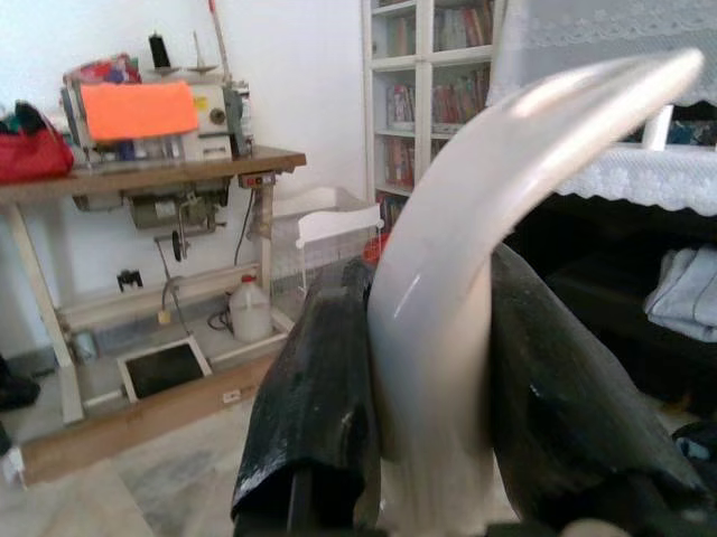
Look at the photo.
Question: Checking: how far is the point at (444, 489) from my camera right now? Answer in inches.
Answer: 2.9 inches.

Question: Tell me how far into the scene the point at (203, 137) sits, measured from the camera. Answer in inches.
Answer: 50.7 inches.

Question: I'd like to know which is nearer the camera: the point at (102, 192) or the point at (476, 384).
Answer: The point at (476, 384).

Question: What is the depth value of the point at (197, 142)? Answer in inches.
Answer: 50.7 inches.

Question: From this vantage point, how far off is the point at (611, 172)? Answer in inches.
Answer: 39.3 inches.

